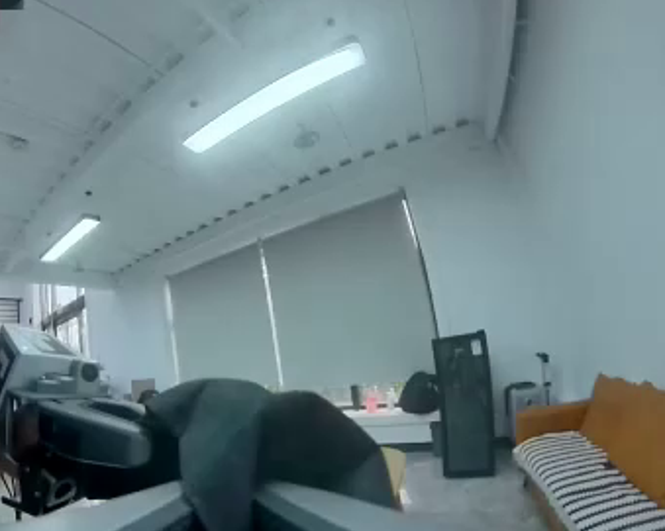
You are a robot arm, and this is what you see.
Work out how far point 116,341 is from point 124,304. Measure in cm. 66.5 cm
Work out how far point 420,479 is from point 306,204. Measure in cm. 281.5 cm
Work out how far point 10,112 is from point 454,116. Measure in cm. 347.1 cm
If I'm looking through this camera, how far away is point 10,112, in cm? 116.1 cm
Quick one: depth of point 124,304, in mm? 3924 mm
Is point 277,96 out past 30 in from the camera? yep
